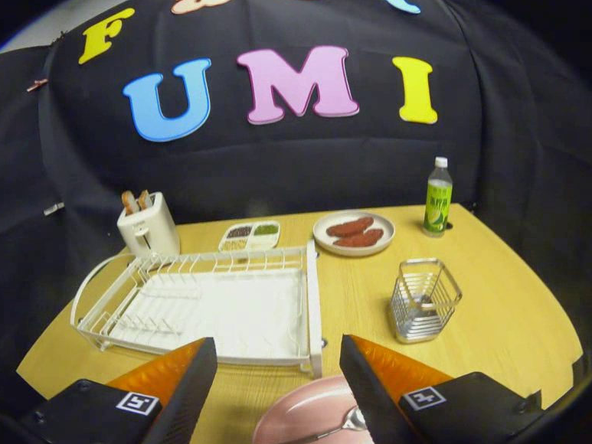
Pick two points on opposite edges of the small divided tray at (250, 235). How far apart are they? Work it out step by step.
True size ≈ 15.5 cm
Edge pixels: (223, 236), (279, 234)
Apparent size = √((279 − 223)² + (236 − 234)²) = 56 px
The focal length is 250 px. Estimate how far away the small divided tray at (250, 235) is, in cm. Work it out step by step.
Depth = focal length × true size ÷ apparent size = 250 × 15.5 ÷ 56 = 69.2 cm
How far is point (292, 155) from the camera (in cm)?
71.9
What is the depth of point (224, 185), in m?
0.768
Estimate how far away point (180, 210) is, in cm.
81.6
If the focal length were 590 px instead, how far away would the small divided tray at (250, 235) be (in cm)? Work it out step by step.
Depth = focal length × true size ÷ apparent size = 590 × 15.5 ÷ 56 = 163.3 cm
